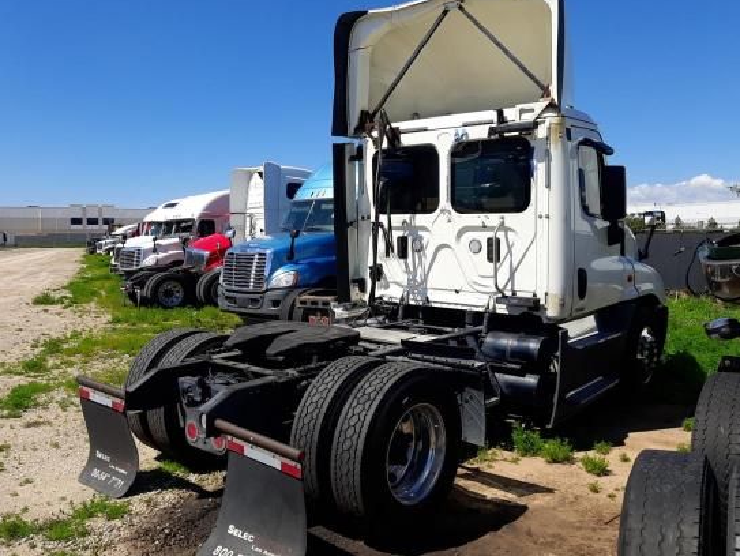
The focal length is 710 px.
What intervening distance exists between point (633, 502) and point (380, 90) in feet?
17.8

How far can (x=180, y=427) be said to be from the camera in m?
5.30

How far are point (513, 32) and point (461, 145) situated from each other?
4.06 ft

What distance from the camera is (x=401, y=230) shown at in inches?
281

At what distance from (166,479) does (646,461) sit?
3718 millimetres

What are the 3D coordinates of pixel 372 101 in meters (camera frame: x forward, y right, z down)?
(7.33, 0.03, -1.83)

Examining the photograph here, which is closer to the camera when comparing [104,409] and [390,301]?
[104,409]

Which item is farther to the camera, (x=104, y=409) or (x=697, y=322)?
(x=697, y=322)

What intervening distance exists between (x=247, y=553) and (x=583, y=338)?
414cm

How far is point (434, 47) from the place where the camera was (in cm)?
720

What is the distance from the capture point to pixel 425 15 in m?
6.77

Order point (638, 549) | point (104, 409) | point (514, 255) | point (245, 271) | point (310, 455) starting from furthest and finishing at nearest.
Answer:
point (245, 271) → point (514, 255) → point (104, 409) → point (310, 455) → point (638, 549)

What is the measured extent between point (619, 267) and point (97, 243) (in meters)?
51.3

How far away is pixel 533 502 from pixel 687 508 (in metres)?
2.44

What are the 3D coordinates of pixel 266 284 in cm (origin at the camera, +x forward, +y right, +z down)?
(1150, -169, 10)

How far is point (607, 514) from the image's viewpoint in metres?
4.84

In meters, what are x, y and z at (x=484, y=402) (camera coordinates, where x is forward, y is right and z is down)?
(5.17, 0.84, 0.91)

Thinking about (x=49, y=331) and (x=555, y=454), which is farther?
(x=49, y=331)

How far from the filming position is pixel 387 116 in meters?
7.26

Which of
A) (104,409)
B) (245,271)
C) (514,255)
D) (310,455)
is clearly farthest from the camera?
(245,271)

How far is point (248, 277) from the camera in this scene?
11.8 metres

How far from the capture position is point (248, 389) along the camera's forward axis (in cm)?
437

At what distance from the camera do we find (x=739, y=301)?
165 inches
